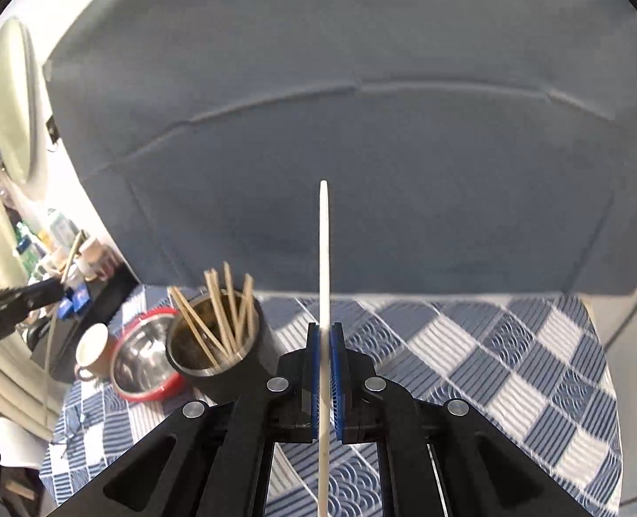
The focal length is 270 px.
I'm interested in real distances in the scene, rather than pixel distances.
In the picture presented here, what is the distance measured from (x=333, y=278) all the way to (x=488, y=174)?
272 mm

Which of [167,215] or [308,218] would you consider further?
[167,215]

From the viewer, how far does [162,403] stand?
0.336 meters

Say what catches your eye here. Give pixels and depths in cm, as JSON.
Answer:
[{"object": "holder", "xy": [213, 345], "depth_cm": 27.6}, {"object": "blue-and-white patterned cloth", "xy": [473, 345], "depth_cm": 32.5}]

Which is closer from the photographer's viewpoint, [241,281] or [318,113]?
[318,113]

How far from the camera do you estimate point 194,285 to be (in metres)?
0.528

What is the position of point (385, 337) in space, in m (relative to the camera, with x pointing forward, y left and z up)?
(0.374, -0.097, -0.114)

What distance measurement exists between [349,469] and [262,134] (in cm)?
40.2

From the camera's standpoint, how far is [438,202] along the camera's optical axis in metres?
0.295

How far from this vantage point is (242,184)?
0.339 m

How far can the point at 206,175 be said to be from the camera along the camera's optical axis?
338 millimetres

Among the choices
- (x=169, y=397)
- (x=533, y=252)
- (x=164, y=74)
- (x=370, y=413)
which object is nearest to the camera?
(x=370, y=413)

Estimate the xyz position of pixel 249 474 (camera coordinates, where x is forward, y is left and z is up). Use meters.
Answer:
(0.044, 0.015, -0.048)

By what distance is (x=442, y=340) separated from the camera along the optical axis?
0.346 meters

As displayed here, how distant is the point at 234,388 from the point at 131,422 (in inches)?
11.46

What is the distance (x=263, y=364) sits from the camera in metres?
0.230

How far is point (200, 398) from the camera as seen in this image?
34.0cm

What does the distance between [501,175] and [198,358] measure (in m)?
0.400
